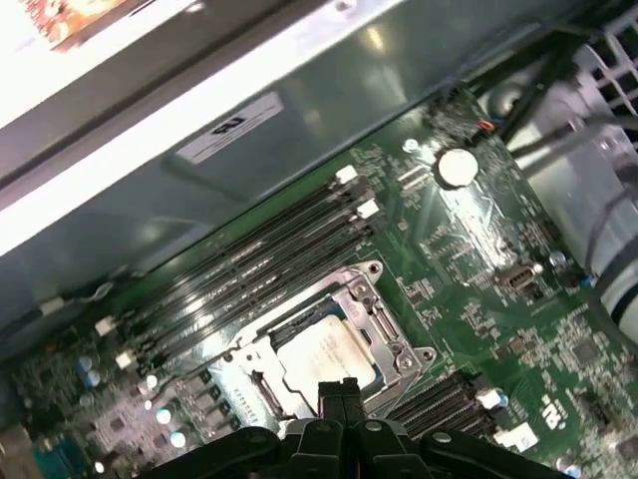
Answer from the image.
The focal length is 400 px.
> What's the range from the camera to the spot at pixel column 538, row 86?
0.22 m
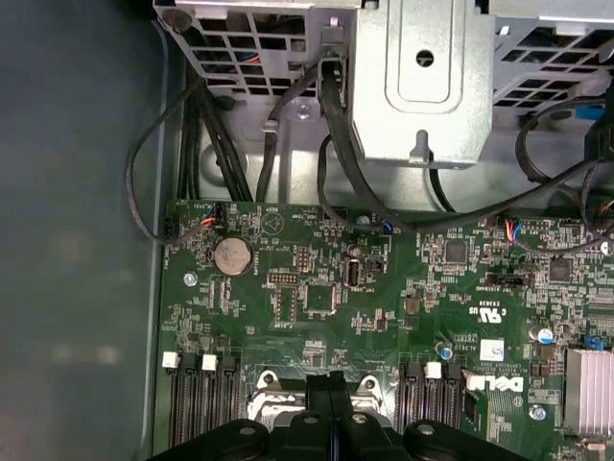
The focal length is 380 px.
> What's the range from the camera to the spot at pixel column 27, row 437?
0.12 m
